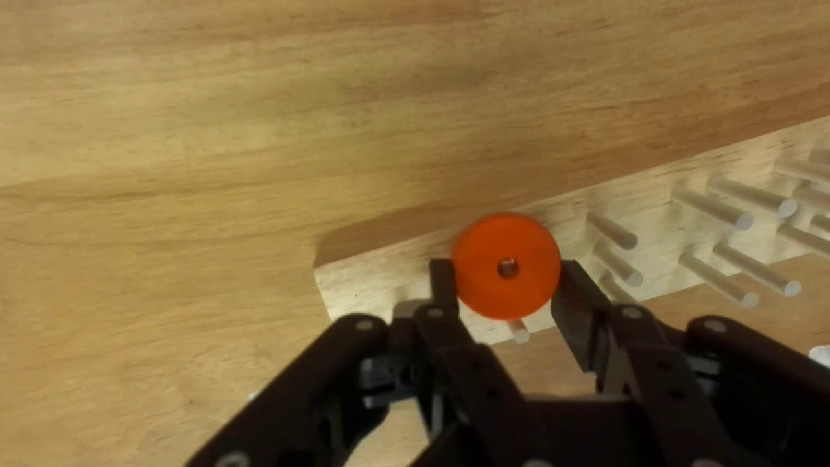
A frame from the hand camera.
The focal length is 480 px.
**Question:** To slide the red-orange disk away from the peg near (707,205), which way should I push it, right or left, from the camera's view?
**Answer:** Left.

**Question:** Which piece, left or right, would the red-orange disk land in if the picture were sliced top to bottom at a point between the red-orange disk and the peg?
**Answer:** Left.

